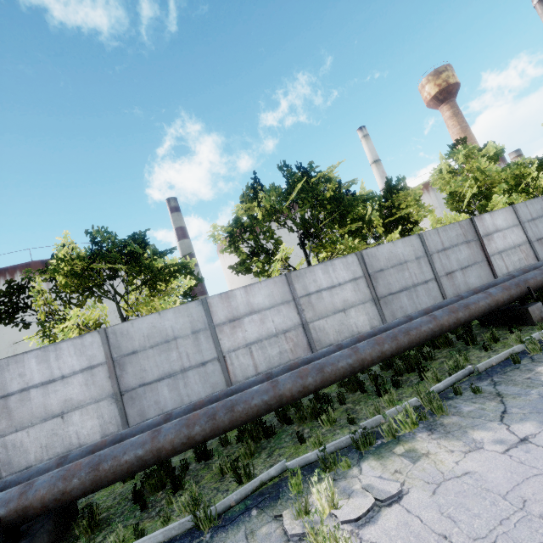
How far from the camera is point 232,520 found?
3.97 meters

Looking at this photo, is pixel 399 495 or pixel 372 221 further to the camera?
pixel 372 221

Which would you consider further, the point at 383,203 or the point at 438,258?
the point at 383,203

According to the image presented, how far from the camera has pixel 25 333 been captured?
59.0m

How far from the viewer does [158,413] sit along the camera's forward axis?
7586mm

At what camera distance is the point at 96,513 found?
4.94 metres

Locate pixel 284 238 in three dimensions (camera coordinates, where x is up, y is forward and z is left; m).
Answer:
(9.56, 79.44, -3.85)

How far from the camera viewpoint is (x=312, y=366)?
234 inches

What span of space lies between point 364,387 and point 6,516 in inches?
276

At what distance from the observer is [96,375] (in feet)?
24.3

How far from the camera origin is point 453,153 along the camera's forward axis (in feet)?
53.0

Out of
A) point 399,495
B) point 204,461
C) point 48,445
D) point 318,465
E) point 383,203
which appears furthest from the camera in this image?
point 383,203

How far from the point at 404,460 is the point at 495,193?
54.0 ft

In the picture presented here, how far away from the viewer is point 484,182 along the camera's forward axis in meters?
15.1

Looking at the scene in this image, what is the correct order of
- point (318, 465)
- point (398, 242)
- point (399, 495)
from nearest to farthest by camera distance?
point (399, 495)
point (318, 465)
point (398, 242)

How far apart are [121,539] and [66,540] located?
1.99 metres

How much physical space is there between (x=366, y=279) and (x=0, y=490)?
1053 cm

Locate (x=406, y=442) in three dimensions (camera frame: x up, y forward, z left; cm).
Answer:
(-277, 439, -219)

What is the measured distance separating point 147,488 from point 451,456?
18.5 ft

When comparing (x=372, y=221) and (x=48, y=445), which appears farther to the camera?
(x=372, y=221)

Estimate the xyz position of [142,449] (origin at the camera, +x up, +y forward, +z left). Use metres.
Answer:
(-3.15, 4.80, 2.29)

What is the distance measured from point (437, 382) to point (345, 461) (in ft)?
10.4

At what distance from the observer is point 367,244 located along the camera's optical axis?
48.7 feet
